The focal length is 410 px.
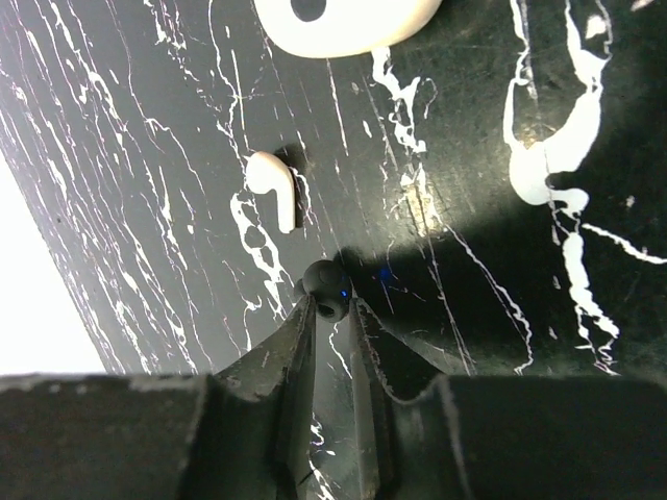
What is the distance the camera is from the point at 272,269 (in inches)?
7.27

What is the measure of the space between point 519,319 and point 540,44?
0.066 meters

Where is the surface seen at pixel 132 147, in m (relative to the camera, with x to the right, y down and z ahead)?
(-0.123, -0.064, 0.244)

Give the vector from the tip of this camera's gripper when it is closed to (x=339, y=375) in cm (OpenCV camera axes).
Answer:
(0.2, 3.4, 2.9)

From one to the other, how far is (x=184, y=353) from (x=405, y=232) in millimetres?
251

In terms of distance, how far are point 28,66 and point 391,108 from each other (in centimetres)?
36.3

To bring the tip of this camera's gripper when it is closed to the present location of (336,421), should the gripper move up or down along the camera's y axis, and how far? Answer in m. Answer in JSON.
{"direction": "down", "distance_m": 0.061}

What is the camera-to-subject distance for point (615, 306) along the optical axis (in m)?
0.091

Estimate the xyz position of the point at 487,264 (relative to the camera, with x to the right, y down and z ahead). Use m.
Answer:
(0.040, 0.003, 0.110)

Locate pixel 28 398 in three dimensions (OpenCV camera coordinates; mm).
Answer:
(-25, 12, 33)

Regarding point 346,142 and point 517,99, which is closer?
point 517,99

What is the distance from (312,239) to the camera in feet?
0.515

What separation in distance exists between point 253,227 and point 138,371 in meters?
0.360

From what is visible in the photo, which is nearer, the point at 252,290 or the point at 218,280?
the point at 252,290

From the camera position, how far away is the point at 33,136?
1.324ft

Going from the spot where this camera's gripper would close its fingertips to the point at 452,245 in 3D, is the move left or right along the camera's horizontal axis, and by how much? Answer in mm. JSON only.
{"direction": "right", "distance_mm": 34}

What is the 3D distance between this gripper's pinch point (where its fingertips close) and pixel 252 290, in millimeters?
68

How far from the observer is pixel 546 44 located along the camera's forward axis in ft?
0.269

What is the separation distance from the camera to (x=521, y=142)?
0.303ft

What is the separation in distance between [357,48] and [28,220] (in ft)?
2.171

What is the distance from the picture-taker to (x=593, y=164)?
0.084m

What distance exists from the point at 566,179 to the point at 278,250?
0.116 meters

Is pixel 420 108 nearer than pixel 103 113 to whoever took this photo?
Yes

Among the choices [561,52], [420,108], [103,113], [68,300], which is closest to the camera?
[561,52]

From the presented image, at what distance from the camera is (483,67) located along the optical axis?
0.302 ft

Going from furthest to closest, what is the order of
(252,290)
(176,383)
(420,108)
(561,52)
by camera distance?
(252,290), (420,108), (561,52), (176,383)

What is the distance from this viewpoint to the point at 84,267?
0.455 meters
